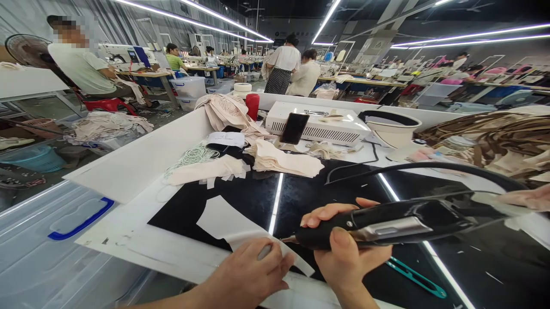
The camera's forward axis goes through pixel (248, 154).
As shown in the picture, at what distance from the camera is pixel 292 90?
7.324 ft

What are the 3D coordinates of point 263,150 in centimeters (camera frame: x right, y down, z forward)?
(4.6, -1.7, 40.7)

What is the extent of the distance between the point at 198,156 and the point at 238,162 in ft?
0.490

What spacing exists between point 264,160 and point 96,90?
93.46 inches

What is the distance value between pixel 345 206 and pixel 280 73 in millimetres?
2404

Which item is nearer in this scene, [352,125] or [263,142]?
[263,142]

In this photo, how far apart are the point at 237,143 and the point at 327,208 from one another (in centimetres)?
37.8

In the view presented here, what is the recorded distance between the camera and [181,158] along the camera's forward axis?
1.464 feet

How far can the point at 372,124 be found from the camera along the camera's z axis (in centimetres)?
54.2

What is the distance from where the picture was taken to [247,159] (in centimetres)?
50.3

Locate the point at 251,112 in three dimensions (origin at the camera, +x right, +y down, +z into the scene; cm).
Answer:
(1.7, -26.8, 64.0)

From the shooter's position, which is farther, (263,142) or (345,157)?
(345,157)

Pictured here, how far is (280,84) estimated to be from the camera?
6.678 feet

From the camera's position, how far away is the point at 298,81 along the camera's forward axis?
2153 mm

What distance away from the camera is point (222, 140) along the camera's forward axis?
488mm

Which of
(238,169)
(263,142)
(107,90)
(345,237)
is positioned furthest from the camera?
(107,90)

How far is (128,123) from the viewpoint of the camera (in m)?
1.291

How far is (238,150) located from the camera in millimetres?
496

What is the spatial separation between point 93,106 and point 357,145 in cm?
251.2

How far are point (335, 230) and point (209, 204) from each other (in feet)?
0.864

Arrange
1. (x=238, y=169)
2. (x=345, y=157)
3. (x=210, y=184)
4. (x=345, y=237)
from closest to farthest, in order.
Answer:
(x=345, y=237) < (x=210, y=184) < (x=238, y=169) < (x=345, y=157)

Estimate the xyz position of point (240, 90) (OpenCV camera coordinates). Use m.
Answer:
(-0.038, -0.424, 0.666)
